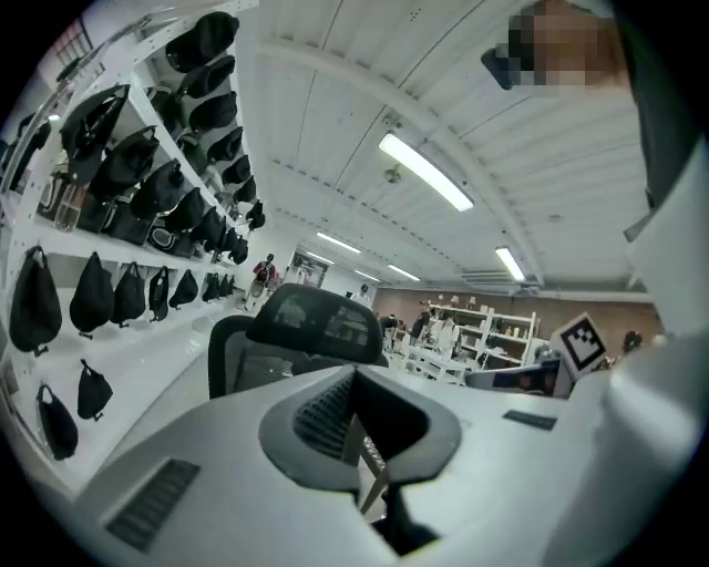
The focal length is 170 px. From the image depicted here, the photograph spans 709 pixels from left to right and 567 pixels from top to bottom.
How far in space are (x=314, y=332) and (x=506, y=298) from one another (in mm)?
4775

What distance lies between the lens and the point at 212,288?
1.214m

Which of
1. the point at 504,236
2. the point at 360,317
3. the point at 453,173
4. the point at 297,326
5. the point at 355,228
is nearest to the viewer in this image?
the point at 297,326

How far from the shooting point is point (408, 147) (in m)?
1.233

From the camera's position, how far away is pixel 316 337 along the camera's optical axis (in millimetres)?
448

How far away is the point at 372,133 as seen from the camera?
151.3 centimetres

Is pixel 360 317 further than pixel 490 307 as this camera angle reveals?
No

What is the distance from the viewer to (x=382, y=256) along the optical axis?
4.841 meters

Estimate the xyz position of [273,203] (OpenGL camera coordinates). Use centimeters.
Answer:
(-217.9, 220.0, -400.4)

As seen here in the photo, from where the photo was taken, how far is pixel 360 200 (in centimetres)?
282.7

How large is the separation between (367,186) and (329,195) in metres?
0.732

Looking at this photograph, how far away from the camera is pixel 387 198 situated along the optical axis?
2.655 meters

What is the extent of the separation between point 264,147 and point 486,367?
5963 millimetres

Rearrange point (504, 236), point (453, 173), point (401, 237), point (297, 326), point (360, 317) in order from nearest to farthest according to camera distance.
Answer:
point (297, 326) < point (360, 317) < point (453, 173) < point (504, 236) < point (401, 237)

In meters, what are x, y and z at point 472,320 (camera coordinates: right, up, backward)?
(3.070, -0.937, -3.764)

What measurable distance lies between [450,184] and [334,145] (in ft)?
5.098

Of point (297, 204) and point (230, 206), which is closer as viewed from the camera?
point (230, 206)

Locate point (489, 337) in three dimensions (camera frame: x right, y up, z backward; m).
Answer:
(3.116, -1.218, -3.155)

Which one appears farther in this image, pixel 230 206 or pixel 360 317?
pixel 230 206

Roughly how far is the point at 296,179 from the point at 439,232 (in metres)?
2.862

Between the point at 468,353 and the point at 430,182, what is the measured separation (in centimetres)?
393.8

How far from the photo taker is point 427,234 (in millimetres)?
3270

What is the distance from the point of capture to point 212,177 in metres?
0.869
